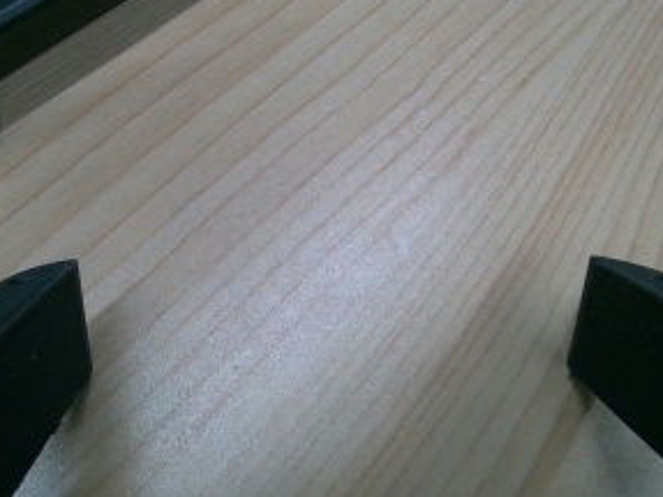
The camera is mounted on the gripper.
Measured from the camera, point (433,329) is 7.6 centimeters away.
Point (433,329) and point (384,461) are 2.0 centimeters apart.
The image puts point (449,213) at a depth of 8.5 centimeters.
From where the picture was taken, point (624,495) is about 6.8 centimeters away.
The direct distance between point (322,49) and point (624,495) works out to 8.7 centimeters.
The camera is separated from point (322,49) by 9.9 centimeters.
